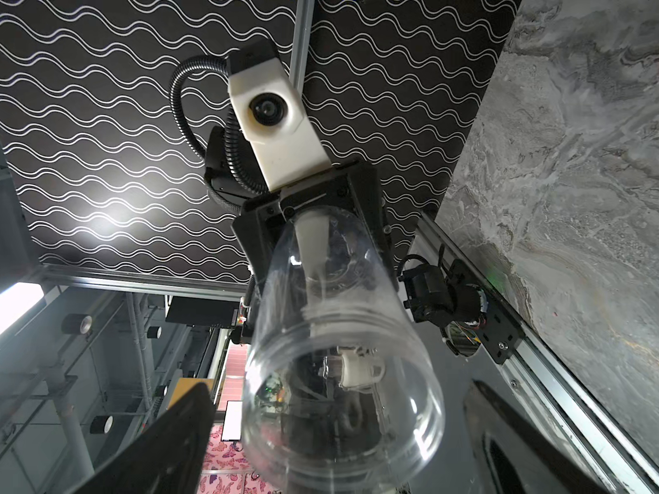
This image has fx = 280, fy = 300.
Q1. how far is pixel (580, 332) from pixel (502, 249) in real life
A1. It comes to 16.6 cm.

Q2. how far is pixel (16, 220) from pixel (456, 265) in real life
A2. It comes to 95.6 cm.

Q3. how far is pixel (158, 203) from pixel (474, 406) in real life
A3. It comes to 72.8 cm.

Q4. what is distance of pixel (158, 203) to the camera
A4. I'd estimate 65.2 cm.

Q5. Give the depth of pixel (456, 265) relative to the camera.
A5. I'd say 56.8 cm.

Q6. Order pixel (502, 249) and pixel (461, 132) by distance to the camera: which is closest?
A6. Pixel (502, 249) is closer to the camera.

